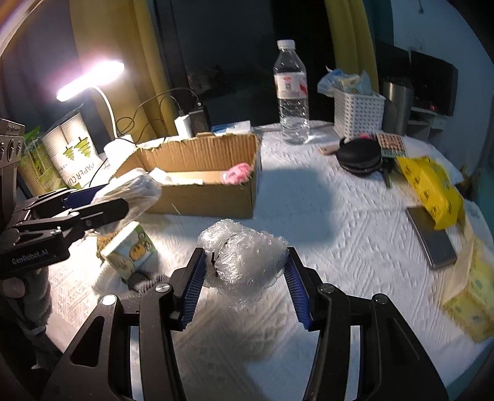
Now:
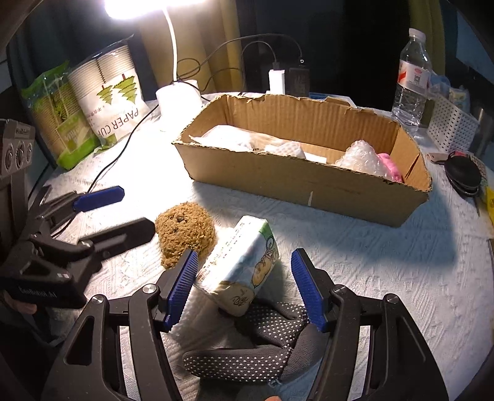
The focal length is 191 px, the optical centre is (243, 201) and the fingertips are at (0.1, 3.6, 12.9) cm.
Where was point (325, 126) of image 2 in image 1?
[203, 155]
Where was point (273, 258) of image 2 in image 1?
[146, 246]
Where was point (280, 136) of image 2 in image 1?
[178, 170]
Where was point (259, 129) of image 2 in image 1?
[165, 167]
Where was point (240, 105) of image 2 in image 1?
[149, 153]
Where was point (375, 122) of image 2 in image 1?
[237, 141]
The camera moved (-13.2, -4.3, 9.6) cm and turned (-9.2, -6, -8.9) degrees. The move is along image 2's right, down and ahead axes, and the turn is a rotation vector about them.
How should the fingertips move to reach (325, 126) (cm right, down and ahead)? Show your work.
Same point in image 1: (203, 155)
Lens distortion: too large to triangulate
Depth ≈ 22.5 cm
Right of the camera ≈ 11.0 cm
Down from the camera ≈ -10.2 cm
Offset = (right, down, depth) − fingertips = (11.0, -10.2, 22.5) − (0.1, 3.6, 12.9) = (10.9, -13.8, 9.6) cm
Between the fingers? no
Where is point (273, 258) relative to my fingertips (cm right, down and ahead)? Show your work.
Same point in image 1: (146, 246)
Lens distortion: too large to triangulate
Depth ≈ 14.3 cm
Right of the camera = (x − centre x) × depth ÷ focal length = (273 − 243) × 14.3 ÷ 191 = 2.2 cm
Down from the camera = (y − centre y) × depth ÷ focal length = (258 − 201) × 14.3 ÷ 191 = 4.3 cm
Offset = (right, down, depth) − fingertips = (2.2, 4.3, 14.3) − (0.1, 3.6, 12.9) = (2.1, 0.7, 1.4) cm
Between the fingers? maybe
